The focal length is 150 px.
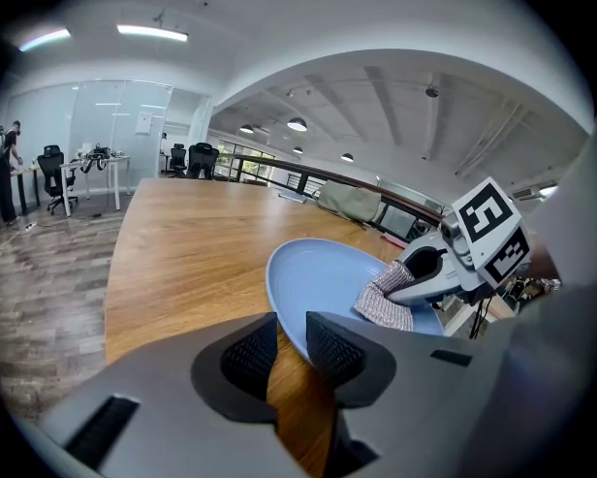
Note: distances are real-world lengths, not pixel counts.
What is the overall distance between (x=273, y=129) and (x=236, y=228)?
21.612ft

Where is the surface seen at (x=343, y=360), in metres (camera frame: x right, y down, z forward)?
(0.025, 0.066, 0.064)

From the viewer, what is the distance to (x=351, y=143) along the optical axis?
4.70m

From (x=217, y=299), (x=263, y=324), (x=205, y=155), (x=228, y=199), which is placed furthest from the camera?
(x=205, y=155)

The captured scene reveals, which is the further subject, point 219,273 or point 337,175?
point 337,175

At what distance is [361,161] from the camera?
4.87m

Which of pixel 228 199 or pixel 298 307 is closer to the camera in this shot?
pixel 298 307

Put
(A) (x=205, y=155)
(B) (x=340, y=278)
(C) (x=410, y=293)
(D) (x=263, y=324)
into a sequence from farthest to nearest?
(A) (x=205, y=155) > (B) (x=340, y=278) > (C) (x=410, y=293) > (D) (x=263, y=324)

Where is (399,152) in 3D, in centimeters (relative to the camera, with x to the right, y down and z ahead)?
(348.9, -297.0, 401.7)

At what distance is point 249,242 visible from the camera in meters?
0.25

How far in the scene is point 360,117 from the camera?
3.39 m

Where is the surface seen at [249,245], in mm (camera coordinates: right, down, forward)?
(-84, 12, 240)

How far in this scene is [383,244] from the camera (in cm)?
51.3

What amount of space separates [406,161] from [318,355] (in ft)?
19.91

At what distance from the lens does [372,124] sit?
3.48 meters

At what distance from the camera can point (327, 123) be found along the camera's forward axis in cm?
422.3

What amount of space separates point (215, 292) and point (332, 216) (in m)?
0.62

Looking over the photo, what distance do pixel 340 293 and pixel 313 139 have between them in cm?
658.2

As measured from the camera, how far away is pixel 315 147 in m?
5.46

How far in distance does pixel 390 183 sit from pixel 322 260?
19.755 feet

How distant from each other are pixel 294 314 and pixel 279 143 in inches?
270.79

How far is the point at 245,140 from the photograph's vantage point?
5.00 metres
